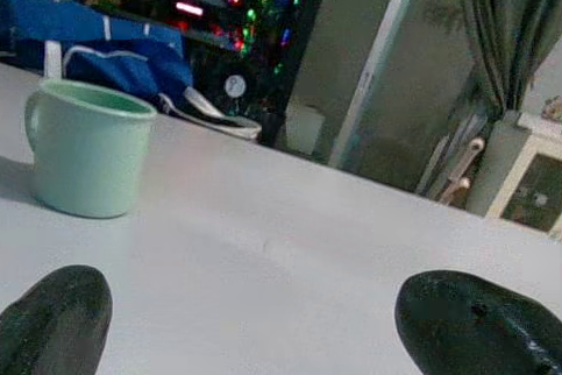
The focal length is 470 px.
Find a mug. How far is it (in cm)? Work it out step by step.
Pixel: (86, 129)
Edges: (27, 137), (143, 162)
Size in the image = √((143 − 27)² + (162 − 137)²) = 119 px
True size ≈ 8.4 cm
Depth = focal length × true size / size in the image = 470 × 8.4 / 119 = 33.2 cm
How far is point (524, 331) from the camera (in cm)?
7.0
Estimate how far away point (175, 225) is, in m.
0.368
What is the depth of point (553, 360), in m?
0.065
